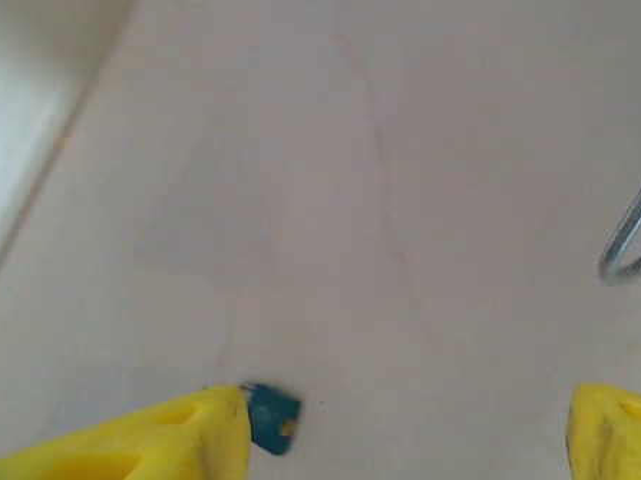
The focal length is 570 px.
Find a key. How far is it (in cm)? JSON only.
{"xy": [271, 417], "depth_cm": 24.9}
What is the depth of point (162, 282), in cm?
33.8
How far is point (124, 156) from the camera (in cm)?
40.3
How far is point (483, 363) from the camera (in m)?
0.211
